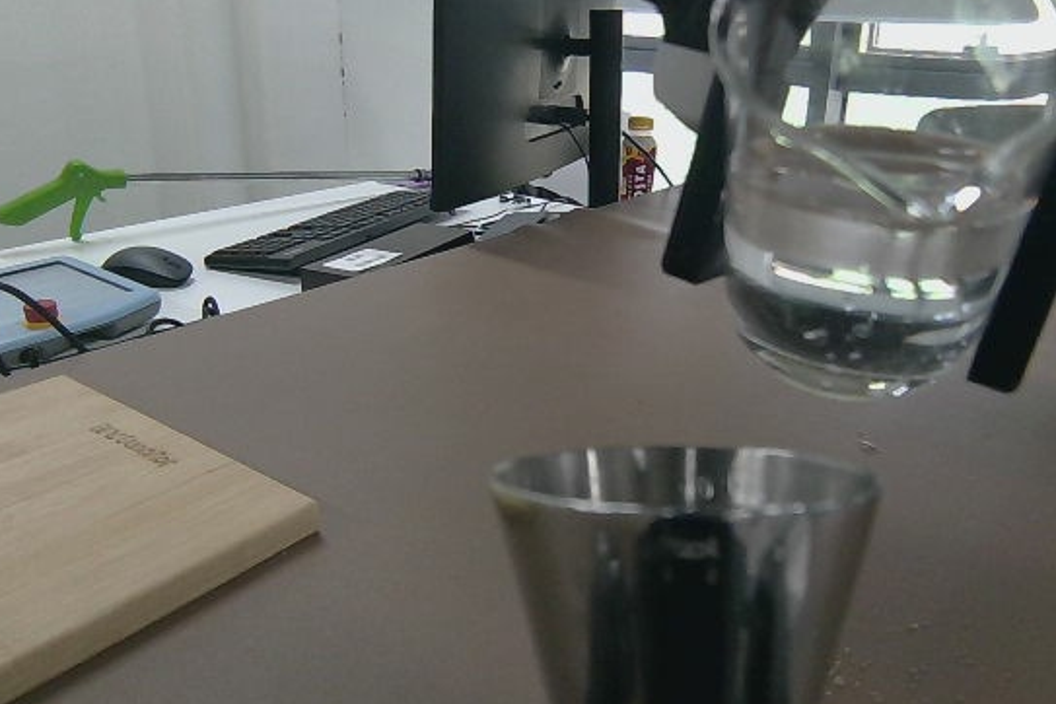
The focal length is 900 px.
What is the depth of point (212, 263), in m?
1.152
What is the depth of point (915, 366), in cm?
13.4
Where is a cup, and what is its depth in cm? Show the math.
Location: (909, 61)
Endpoints: (717, 64), (1025, 221)
Span in the image = √((1025 − 717)² + (221 − 64)²) = 346 px
Real span ≈ 4.8 cm
Distance = focal length × real span ÷ span in the image = 900 × 4.8 ÷ 346 = 12.5 cm
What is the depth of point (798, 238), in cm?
12.8
